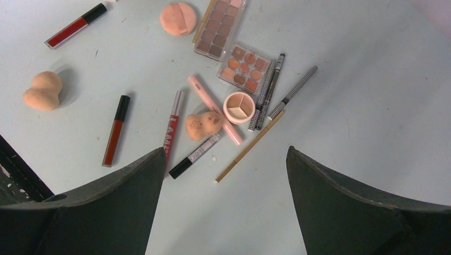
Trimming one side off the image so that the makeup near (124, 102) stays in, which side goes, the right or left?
right
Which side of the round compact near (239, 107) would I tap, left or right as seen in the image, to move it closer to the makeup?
right
